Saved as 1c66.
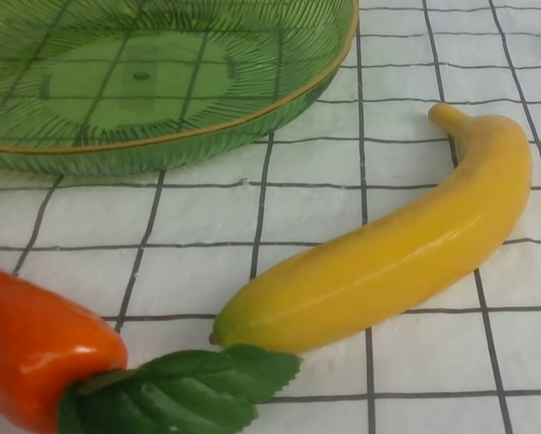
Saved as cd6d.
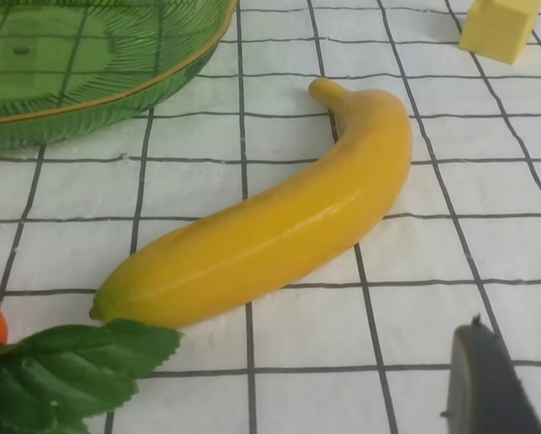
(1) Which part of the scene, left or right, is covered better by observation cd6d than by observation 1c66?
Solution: right
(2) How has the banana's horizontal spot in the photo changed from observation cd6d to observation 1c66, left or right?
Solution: right
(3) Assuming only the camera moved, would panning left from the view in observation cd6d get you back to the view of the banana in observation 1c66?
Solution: yes
